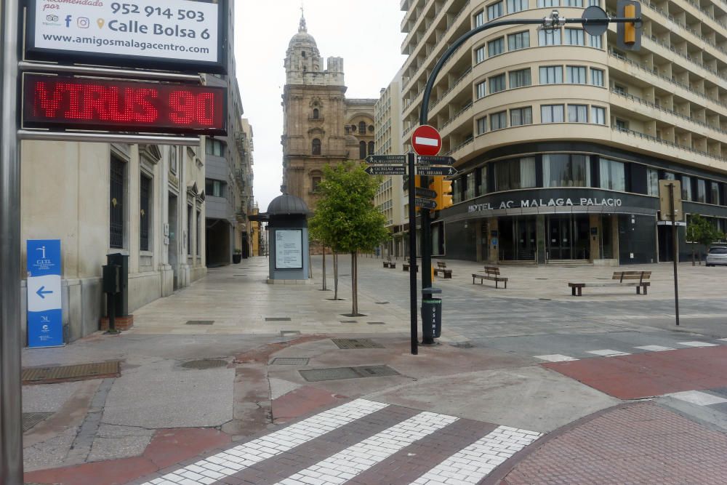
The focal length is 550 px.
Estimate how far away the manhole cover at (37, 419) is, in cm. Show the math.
Edges: (22, 414), (51, 414)
Real size ≈ 27.7 cm
Size in pixels = 51 - 22 = 29 px
Distance from the camera = focal length * real size / size in pixels = 550 * 27.7 / 29 = 525.3 cm
